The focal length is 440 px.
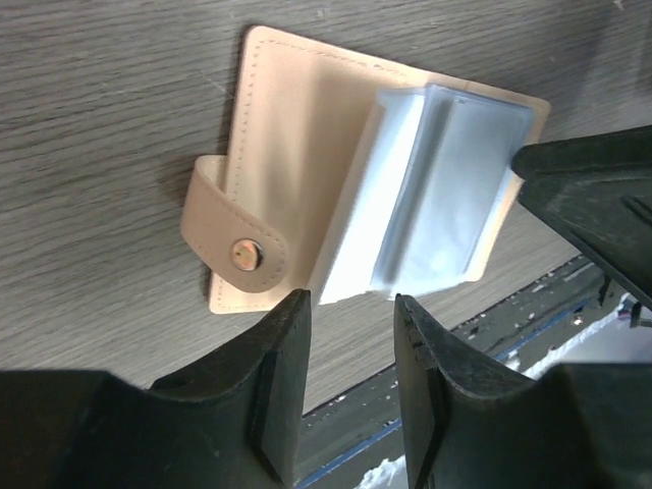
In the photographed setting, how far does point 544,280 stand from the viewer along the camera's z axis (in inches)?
12.42

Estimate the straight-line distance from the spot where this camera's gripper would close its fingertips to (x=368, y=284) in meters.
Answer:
0.046

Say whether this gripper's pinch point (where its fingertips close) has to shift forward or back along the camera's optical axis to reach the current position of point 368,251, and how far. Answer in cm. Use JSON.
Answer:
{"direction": "forward", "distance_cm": 3.3}

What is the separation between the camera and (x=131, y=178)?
0.456ft

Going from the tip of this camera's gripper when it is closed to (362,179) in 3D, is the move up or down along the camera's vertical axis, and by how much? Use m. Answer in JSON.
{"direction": "up", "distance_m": 0.042}

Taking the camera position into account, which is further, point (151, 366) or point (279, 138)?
point (151, 366)

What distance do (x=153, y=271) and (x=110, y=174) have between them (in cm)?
3.8

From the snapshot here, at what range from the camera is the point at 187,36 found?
0.128m

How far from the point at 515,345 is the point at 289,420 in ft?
0.947

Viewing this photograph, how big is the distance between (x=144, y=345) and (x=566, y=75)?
0.769 feet

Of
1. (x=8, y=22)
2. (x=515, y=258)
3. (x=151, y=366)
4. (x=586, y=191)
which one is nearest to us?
(x=8, y=22)

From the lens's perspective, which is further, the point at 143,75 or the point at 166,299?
the point at 166,299

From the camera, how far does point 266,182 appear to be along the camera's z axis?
15.8 centimetres

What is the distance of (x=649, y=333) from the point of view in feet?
1.750

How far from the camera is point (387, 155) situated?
15.9cm

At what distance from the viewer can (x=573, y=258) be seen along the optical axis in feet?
1.054

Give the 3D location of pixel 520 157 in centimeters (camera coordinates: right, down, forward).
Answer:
(9.2, -4.1, 20.3)

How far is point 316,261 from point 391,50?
8.6 centimetres

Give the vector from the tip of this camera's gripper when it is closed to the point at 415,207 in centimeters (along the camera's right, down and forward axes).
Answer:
(3.0, -3.5, 3.6)

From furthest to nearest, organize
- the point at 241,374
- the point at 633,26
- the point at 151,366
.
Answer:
the point at 633,26 > the point at 151,366 > the point at 241,374

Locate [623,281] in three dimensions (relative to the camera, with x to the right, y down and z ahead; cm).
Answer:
(11.0, 1.4, 15.4)

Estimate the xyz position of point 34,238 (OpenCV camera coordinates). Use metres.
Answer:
(-0.085, -0.002, 0.134)

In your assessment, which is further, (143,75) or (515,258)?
(515,258)

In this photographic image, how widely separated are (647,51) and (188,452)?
12.21 inches

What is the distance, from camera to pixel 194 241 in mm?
140

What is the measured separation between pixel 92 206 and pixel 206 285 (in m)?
0.050

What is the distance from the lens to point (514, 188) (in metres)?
0.229
